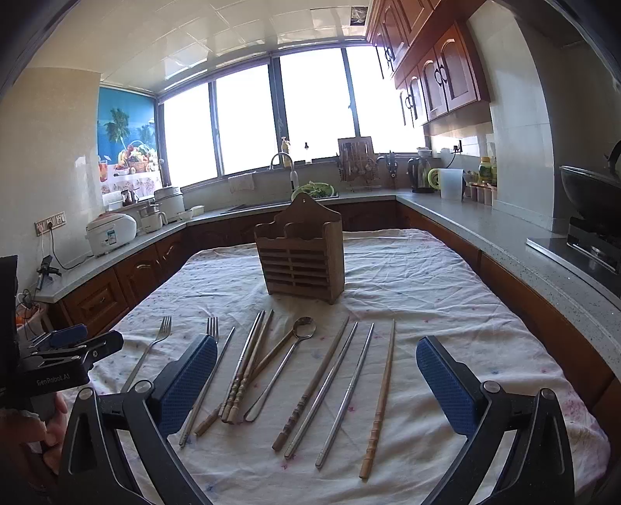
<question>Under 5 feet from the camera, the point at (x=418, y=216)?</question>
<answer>yes</answer>
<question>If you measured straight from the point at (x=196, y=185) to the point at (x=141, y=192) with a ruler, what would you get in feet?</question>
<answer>approx 1.9 feet</answer>
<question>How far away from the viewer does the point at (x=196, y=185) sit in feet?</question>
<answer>Somewhere near 6.5 feet.</answer>
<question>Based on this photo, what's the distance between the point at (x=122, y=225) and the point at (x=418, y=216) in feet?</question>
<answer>Approximately 5.3 feet.</answer>
